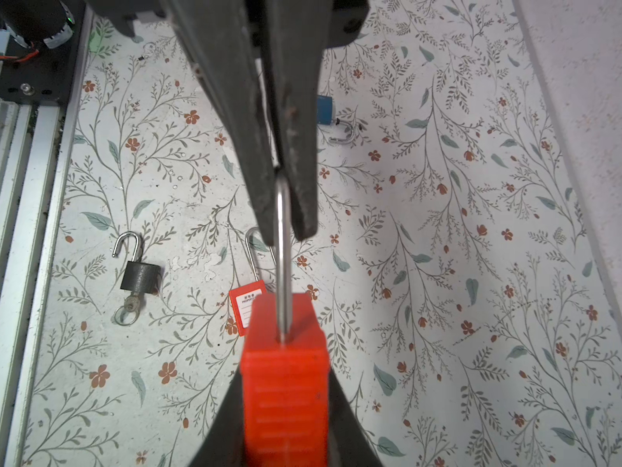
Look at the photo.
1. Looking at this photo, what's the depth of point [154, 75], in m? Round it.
0.32 meters.
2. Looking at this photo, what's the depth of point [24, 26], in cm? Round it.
Estimated at 26 centimeters.
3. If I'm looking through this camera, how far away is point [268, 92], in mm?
Looks like 65 millimeters.
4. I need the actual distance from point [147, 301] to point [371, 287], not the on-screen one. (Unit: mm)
I get 254 millimeters.
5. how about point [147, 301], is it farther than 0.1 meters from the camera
Yes
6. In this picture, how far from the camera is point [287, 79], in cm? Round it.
It's 6 centimeters away.
